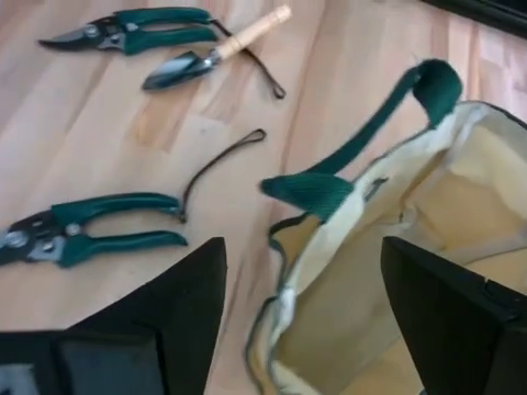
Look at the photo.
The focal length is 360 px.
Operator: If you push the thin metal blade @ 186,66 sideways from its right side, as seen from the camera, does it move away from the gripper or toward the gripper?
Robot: away from the gripper
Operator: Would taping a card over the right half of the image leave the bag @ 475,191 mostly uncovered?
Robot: no
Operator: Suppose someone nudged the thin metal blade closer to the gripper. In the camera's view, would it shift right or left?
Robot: right
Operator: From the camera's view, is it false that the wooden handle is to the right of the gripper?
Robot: yes
